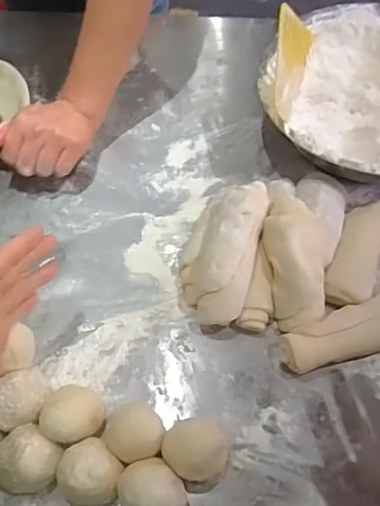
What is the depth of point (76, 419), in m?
0.458
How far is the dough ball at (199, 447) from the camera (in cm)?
46.4
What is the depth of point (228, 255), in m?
0.512
